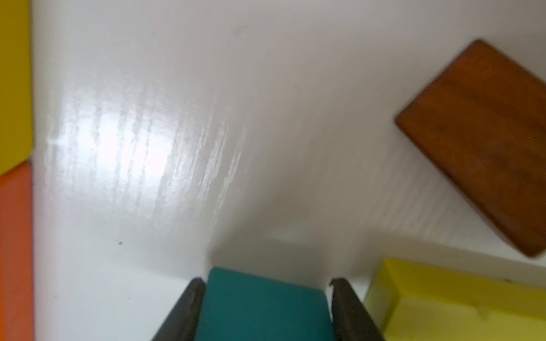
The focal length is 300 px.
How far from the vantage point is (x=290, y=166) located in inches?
3.75

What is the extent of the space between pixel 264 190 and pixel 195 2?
0.056 m

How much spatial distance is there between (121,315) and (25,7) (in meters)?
0.099

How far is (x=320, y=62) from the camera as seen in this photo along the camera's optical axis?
8.1cm

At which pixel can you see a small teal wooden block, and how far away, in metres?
(266,332), 0.088 metres

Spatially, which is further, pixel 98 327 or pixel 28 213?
pixel 98 327

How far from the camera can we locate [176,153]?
0.296 ft

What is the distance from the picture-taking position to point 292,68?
81 millimetres

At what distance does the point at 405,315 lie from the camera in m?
0.101

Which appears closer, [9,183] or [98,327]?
[9,183]

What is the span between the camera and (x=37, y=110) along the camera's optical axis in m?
0.082

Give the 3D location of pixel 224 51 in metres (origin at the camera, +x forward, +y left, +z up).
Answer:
(0.077, 0.013, 0.030)

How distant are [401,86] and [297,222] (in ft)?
0.172

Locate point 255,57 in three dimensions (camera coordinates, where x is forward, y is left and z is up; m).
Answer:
(0.079, 0.005, 0.029)

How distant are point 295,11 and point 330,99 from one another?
0.084 feet

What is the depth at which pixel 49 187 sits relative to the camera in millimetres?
93

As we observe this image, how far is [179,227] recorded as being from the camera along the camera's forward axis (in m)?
0.102
